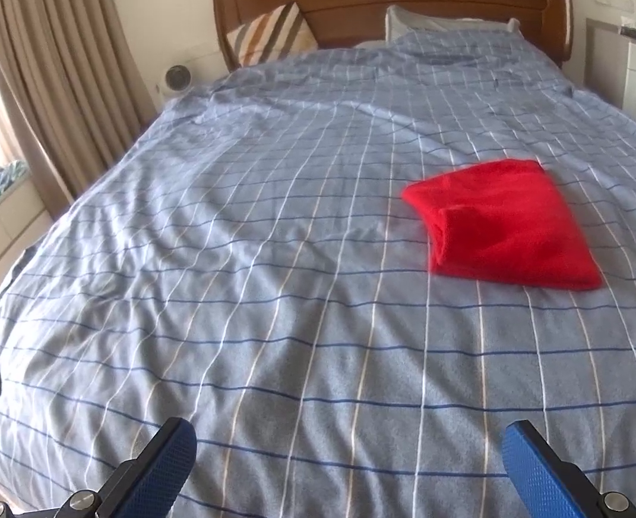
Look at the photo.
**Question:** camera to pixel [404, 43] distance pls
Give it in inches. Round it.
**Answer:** About 52 inches.

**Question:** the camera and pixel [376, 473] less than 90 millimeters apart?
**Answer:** Nope.

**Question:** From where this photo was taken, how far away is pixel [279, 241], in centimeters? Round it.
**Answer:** About 45 centimeters.

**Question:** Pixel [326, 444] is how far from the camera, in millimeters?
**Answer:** About 244 millimeters.

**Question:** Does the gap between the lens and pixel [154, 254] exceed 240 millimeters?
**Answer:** Yep.

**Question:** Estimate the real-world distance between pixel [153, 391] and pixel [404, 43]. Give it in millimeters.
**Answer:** About 1520 millimeters.

